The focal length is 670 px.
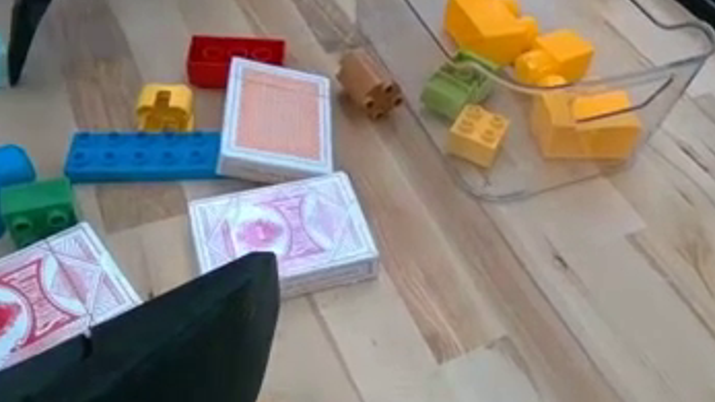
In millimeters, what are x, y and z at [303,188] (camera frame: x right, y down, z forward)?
(-30, -8, 404)

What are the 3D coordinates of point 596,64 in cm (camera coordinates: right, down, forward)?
(19.9, -11.3, 53.3)

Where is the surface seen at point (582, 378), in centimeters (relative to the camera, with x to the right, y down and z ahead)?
(12.1, 9.5, 35.2)

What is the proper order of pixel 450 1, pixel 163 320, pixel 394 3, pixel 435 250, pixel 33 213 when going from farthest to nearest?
pixel 450 1 > pixel 394 3 > pixel 435 250 > pixel 33 213 > pixel 163 320

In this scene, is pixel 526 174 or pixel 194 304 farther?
pixel 526 174

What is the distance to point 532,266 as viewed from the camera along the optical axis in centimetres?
39.9

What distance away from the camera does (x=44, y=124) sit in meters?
0.450

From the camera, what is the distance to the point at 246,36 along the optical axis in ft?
1.719

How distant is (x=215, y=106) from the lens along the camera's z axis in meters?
0.471

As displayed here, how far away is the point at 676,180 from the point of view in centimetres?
45.4

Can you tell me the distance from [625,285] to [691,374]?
0.206ft

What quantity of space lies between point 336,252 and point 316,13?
0.833 feet

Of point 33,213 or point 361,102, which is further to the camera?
point 361,102

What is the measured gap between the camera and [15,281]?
1.159ft

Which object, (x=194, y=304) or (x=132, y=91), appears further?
(x=132, y=91)

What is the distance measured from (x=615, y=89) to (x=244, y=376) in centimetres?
32.6

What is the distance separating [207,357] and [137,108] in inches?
15.97

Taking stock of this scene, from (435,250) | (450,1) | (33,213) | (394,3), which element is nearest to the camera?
(33,213)

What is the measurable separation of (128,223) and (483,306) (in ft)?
0.678

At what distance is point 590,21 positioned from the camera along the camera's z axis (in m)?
0.574

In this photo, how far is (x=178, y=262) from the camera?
0.388 meters

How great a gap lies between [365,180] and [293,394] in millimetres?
148

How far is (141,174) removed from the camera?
0.420 metres
